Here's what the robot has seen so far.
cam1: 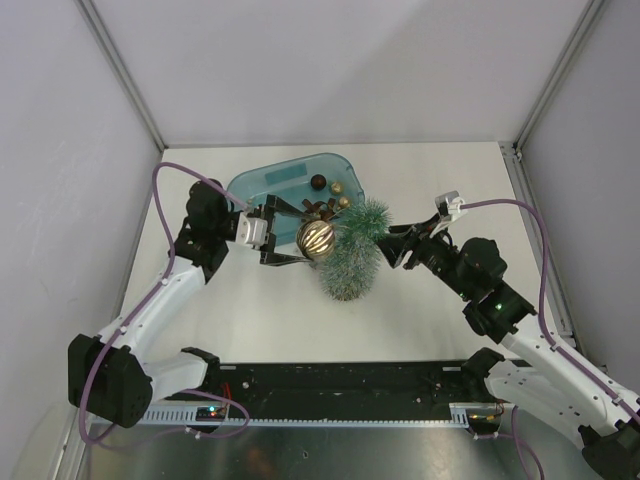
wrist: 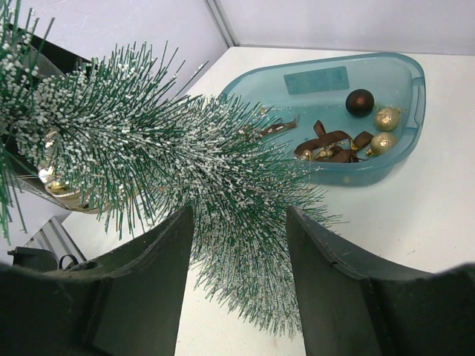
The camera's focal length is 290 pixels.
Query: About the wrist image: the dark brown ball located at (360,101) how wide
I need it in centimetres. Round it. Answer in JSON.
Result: {"value_cm": 5}
